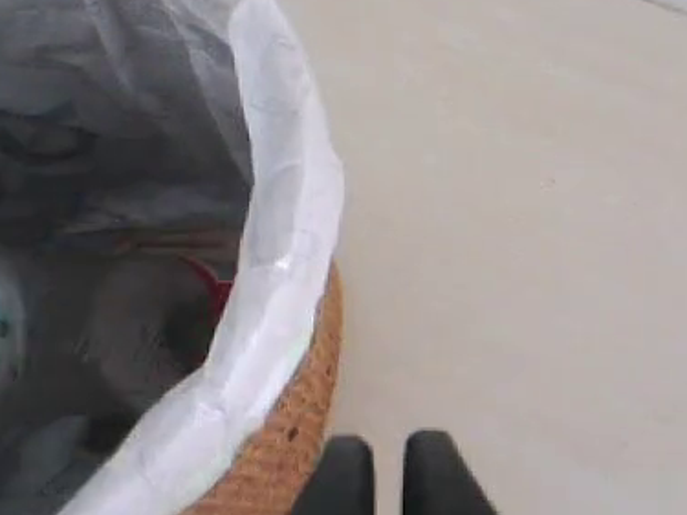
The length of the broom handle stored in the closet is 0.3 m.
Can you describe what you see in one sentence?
I see a brown woven-looking bin lined with a white plastic bag and holding some items, including something red, next to a plain pale surface, with two dark gripper tips at the bottom edge.
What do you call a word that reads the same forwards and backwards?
A palindrome
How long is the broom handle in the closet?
The broom handle is 0.3 m long.
In this picture, how far from the camera is the white liner at pixel (273, 186)? No need to be exact.
about 24 cm
